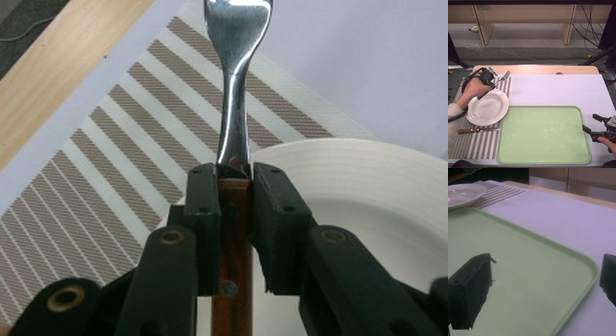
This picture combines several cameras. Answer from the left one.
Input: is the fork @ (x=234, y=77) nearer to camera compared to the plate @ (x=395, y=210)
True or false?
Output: True
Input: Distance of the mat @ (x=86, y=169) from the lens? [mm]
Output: 223 mm
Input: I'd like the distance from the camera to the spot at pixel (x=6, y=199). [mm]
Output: 234 mm
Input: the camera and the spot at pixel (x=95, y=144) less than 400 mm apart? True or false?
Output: True
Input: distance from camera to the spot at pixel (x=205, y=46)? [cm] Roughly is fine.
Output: 22 cm
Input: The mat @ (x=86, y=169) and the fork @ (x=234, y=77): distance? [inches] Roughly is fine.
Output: 7 in
